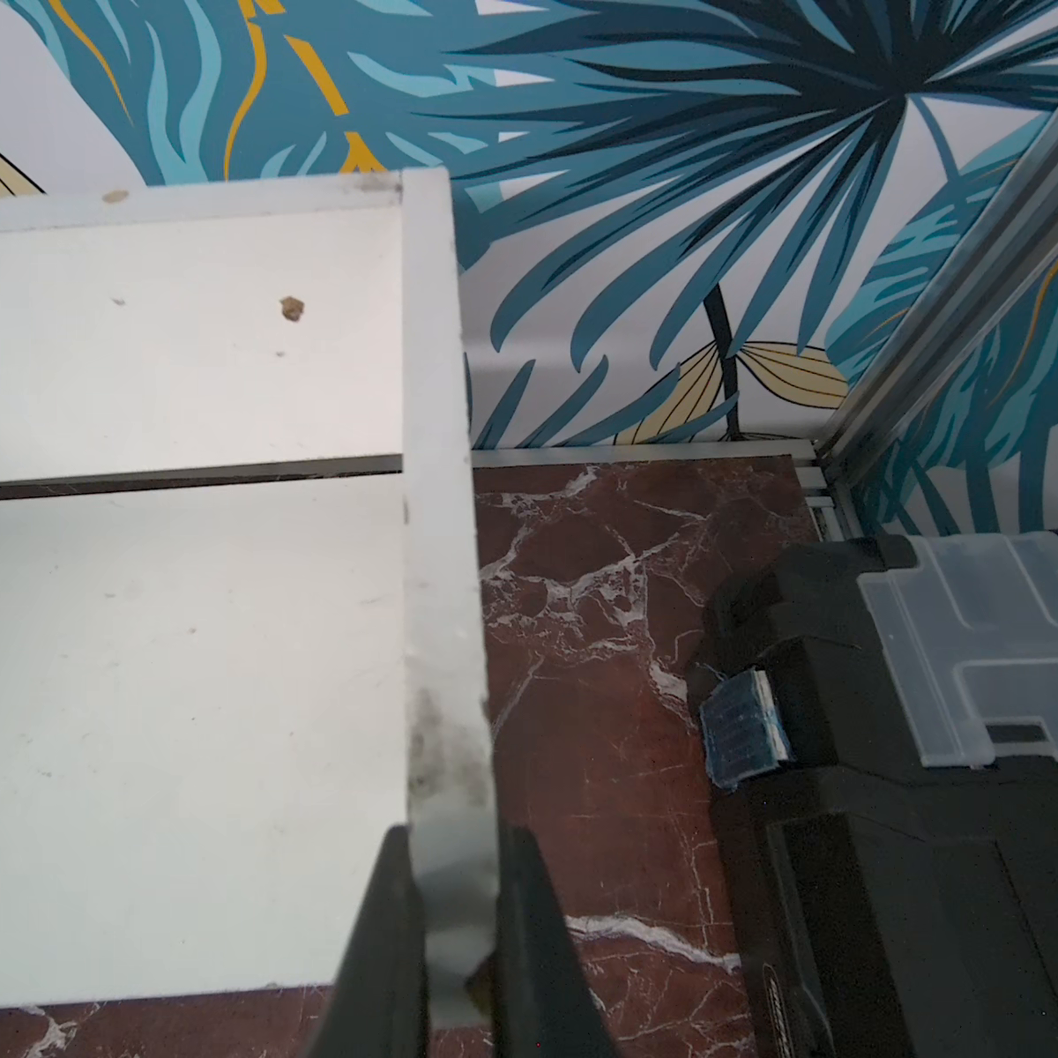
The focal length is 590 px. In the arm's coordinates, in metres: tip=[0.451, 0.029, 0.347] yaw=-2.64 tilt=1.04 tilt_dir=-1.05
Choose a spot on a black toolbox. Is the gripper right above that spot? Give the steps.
Black toolbox: at (1009, 823)
Going straight down, the gripper lands at: (469, 860)
Offset right in the image ≈ 0.205 m
Offset up in the image ≈ 0.027 m
Image right, in the arm's axes = (cos(yaw), sin(yaw)) = (cos(-2.64), sin(-2.64)) = (-0.877, -0.481)
Image up, in the arm's axes = (-sin(yaw), cos(yaw)) = (0.481, -0.877)
Move = offset right · image right + offset up · image up = 0.205 · (-0.877, -0.481) + 0.027 · (0.481, -0.877) = (-0.167, -0.122) m
Goal = tip + move = (0.451, 0.029) + (-0.167, -0.122) = (0.284, -0.093) m
Length of the move = √((-0.167)² + (-0.122)²) = 0.207 m
Lined up (within 0.02 m)? 0.207 ≥ 0.02, so no
